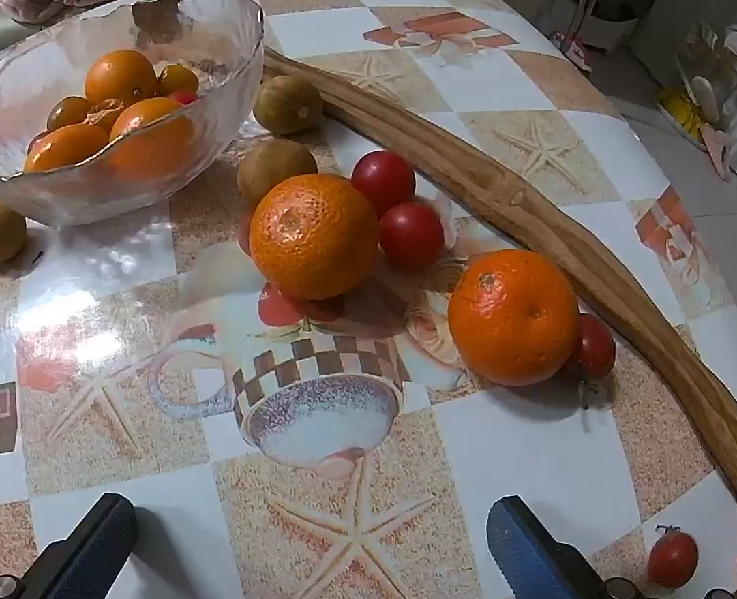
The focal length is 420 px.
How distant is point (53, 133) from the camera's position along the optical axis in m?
0.114

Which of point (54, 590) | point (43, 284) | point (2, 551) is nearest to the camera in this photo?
point (54, 590)

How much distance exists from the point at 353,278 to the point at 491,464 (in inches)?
2.67

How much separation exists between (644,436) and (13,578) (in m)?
0.191

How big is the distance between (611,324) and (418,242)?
0.080m

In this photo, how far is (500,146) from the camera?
0.180m

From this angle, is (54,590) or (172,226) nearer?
(54,590)

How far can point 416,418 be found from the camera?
0.118 metres

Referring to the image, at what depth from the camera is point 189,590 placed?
0.086 metres

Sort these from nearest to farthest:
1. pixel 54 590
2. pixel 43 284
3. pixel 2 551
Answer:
pixel 54 590 < pixel 2 551 < pixel 43 284

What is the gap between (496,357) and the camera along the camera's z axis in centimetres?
10.8

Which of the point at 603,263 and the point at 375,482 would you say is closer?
the point at 375,482

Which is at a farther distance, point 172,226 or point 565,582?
point 172,226

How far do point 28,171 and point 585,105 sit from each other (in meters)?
0.277

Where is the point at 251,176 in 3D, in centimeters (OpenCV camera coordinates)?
(-3.6, -4.1, 12.8)

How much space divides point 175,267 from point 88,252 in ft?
0.127

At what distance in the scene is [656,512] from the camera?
0.370ft

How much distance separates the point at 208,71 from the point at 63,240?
0.103 metres

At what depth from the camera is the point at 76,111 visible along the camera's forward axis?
14.0 centimetres

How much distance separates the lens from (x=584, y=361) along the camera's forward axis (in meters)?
0.117

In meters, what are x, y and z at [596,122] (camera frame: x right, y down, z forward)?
(0.134, -0.108, 0.205)

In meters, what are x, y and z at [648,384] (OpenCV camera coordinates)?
(0.110, 0.027, 0.135)

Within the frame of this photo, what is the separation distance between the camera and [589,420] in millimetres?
125
